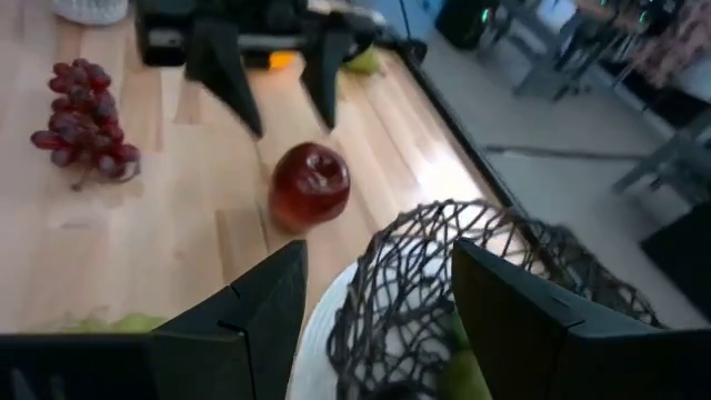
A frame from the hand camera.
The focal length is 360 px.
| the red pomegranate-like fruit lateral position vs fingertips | left: 2.0 inches |
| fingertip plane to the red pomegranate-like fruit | 8.1 inches |
